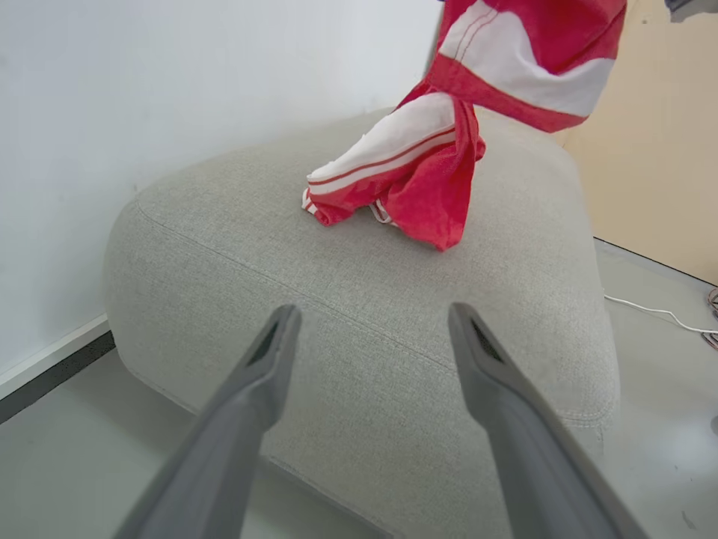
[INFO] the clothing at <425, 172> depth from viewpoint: 35 cm
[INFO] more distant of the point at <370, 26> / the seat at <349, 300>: The point at <370, 26>
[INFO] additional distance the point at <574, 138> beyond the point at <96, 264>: 84 cm
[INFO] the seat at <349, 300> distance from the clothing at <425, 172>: 14 cm
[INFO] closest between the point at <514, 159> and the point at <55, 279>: The point at <55, 279>
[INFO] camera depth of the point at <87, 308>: 54 cm
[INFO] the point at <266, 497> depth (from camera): 47 cm
